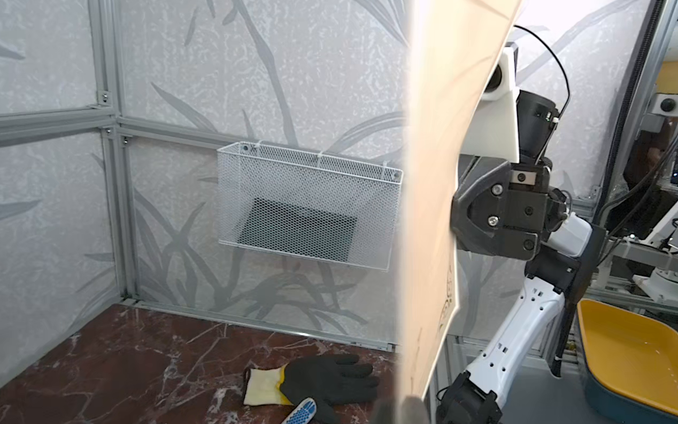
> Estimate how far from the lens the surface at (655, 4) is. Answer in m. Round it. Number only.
0.56
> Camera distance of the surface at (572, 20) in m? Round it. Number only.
0.61
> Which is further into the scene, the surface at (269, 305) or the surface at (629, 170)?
surface at (269, 305)
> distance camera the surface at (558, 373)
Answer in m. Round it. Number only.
0.74
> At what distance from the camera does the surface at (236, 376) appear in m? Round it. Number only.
0.72
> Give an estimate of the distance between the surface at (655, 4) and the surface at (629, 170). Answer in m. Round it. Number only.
0.29
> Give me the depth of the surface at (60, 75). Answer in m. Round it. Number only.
0.74
